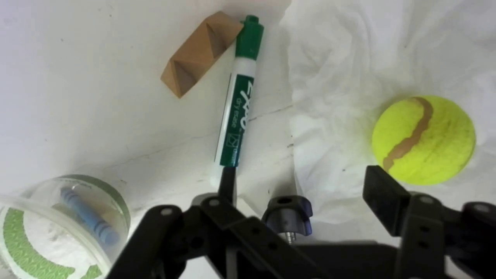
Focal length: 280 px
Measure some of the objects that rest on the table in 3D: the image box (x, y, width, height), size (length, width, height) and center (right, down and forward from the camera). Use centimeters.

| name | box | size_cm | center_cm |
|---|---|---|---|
| brown wooden block | [161, 12, 82, 86] | [6.0, 2.1, 2.1] | [-3.1, -5.7, 18.9] |

